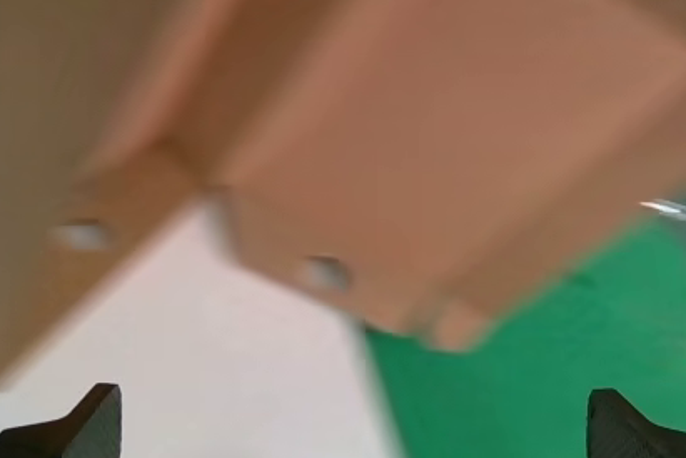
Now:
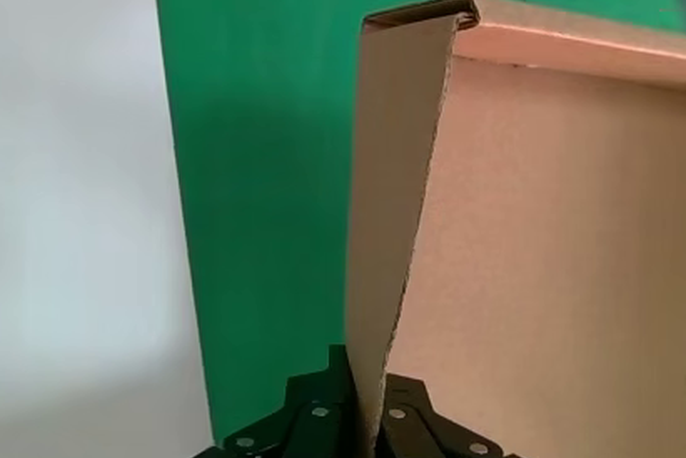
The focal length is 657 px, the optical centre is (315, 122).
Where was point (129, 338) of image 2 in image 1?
out of view
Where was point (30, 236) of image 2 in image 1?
out of view
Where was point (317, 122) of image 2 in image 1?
[473, 434]
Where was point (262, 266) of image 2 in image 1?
out of view
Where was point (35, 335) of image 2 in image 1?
out of view
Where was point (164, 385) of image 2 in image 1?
out of view
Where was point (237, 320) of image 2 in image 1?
out of view
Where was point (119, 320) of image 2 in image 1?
out of view
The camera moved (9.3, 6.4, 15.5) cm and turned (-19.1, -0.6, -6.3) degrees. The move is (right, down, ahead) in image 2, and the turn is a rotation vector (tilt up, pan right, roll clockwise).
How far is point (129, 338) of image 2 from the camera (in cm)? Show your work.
Match in image 1: out of view, so can't triangulate
Depth by eye ≈ 22.2 cm
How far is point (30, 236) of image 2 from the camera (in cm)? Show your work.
Match in image 1: out of view, so can't triangulate
Depth by eye ≈ 21.2 cm
